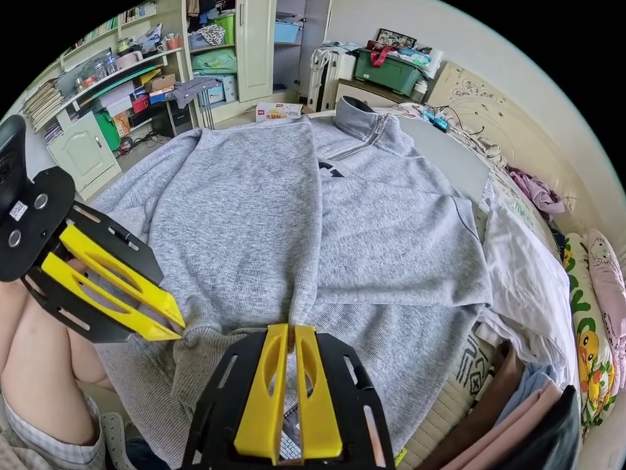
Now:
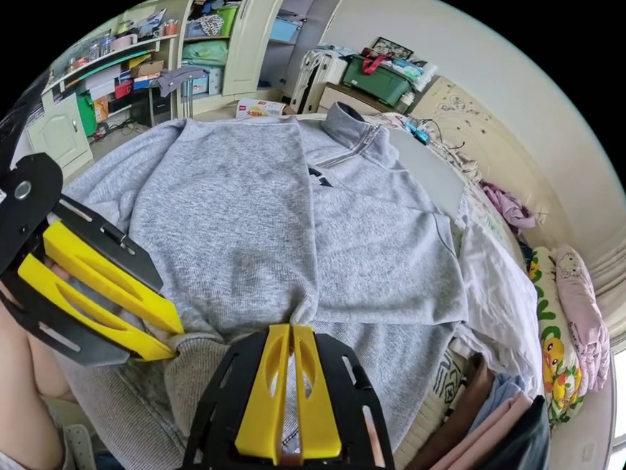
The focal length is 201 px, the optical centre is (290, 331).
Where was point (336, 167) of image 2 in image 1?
[348, 158]
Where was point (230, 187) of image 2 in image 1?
[243, 186]
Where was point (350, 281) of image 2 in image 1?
[360, 263]
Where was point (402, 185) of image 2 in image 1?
[419, 171]
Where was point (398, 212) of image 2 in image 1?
[414, 197]
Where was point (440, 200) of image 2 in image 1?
[461, 184]
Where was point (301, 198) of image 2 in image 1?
[310, 188]
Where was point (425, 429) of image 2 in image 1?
[446, 420]
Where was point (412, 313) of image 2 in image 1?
[428, 293]
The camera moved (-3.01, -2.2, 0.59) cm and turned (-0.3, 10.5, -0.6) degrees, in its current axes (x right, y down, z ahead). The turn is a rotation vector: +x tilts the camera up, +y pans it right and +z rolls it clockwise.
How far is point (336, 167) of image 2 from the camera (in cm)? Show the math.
Same point in image 1: (348, 158)
Lens distortion: too large to triangulate
Estimated depth ≈ 31.8 cm
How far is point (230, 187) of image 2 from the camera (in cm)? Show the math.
Same point in image 1: (243, 186)
Lens distortion: too large to triangulate
Estimated depth ≈ 22.3 cm
